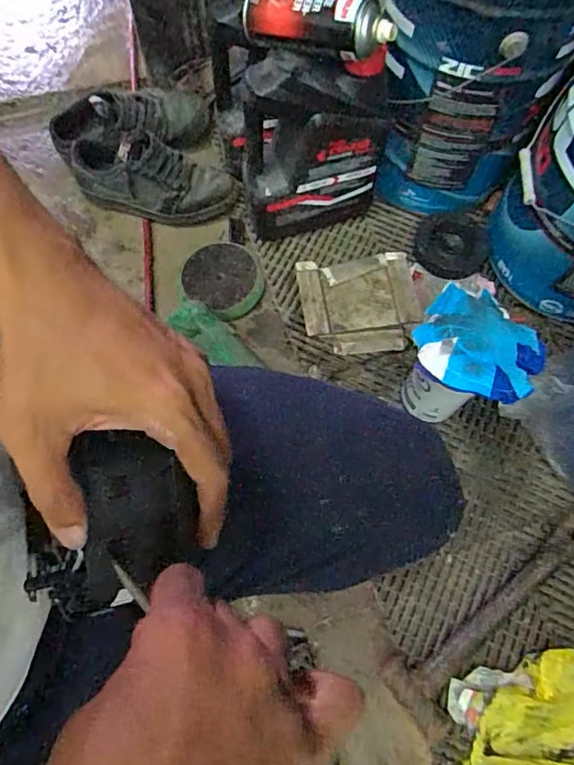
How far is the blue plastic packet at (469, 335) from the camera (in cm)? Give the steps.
Edge pixels: (429, 306), (529, 393)
Real size: about 15.1 cm
Size in the image = sqrt((529 - 429)^2 + (393 - 306)^2) = 133 px
Focal length: about 530 px
Depth = focal length * real size / size in the image = 530 * 15.1 / 133 = 60.2 cm
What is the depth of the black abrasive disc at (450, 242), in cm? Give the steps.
Edge pixels: (412, 246), (488, 246)
Real size: about 12.4 cm
Size in the image = 488 - 412 = 76 px
Depth = focal length * real size / size in the image = 530 * 12.4 / 76 = 86.5 cm
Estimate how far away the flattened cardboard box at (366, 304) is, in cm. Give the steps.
Edge pixels: (301, 306), (420, 306)
Real size: about 19.2 cm
Size in the image = 420 - 301 = 119 px
Depth = focal length * real size / size in the image = 530 * 19.2 / 119 = 85.5 cm
